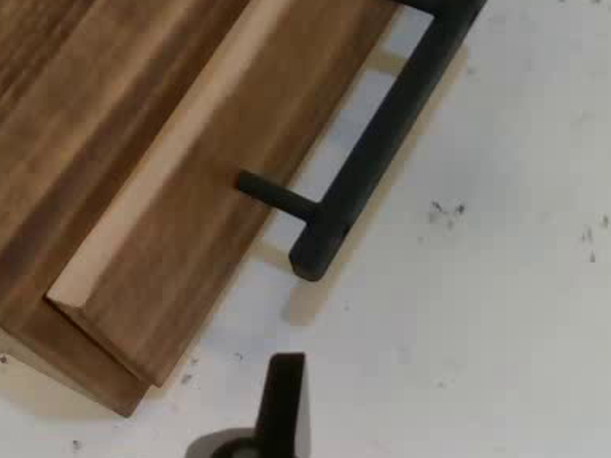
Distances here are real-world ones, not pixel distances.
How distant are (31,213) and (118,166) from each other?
1.47 inches

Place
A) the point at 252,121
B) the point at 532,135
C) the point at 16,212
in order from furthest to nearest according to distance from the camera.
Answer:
the point at 532,135, the point at 252,121, the point at 16,212

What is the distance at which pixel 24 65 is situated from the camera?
391mm

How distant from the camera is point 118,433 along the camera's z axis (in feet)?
1.515

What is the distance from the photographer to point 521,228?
1.552 ft

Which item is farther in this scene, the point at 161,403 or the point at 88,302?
the point at 161,403

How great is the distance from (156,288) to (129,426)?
9.0cm

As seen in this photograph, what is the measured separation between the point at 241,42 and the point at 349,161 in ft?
0.230

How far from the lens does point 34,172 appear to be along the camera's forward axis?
37.0 cm

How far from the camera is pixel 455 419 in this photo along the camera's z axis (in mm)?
436

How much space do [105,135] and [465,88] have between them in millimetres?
218

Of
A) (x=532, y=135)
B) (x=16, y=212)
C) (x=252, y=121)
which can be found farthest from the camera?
(x=532, y=135)

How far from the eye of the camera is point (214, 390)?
0.463 m

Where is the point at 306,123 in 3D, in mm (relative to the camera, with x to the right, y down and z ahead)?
(0, -53, 480)

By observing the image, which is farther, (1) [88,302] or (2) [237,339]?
(2) [237,339]

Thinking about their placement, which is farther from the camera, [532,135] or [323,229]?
[532,135]

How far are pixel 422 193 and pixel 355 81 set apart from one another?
0.079 meters

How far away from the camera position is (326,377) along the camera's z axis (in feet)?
1.496

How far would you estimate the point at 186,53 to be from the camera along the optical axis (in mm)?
394

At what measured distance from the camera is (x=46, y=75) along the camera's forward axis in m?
0.388

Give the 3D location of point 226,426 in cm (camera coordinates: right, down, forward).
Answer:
(-3.7, 9.3, 45.4)

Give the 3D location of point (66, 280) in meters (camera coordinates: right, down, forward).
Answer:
(-0.090, 0.019, 0.366)

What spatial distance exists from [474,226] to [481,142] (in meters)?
0.050
